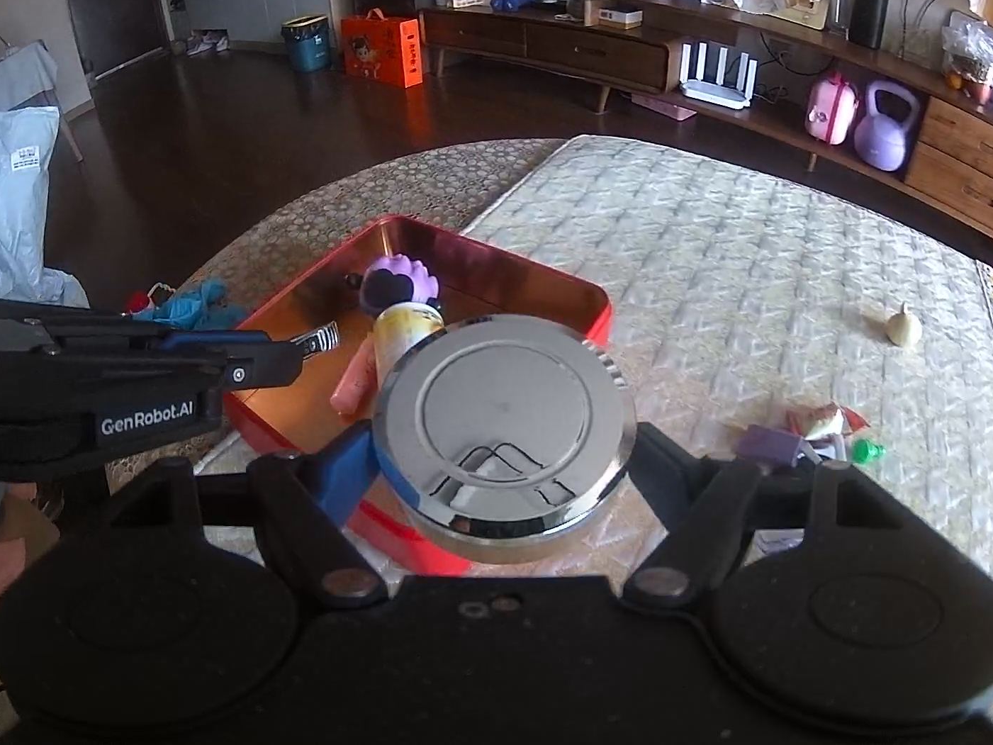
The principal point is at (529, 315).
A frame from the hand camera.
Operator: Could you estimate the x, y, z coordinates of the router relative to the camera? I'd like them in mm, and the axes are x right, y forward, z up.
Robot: (659, 1609, 740)
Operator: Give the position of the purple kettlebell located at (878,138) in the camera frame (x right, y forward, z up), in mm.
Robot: (1088, 1212, 496)
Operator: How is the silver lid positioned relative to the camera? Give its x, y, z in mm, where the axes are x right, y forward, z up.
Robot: (-1, 112, -26)
